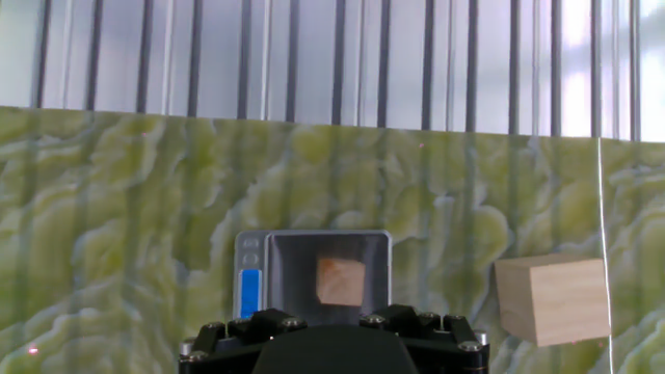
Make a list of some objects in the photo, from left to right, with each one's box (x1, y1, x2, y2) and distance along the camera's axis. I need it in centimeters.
1. gray digital scale: [234, 230, 392, 325], 37.6 cm
2. wooden block: [317, 259, 365, 306], 34.8 cm
3. wooden block: [495, 253, 611, 347], 35.4 cm

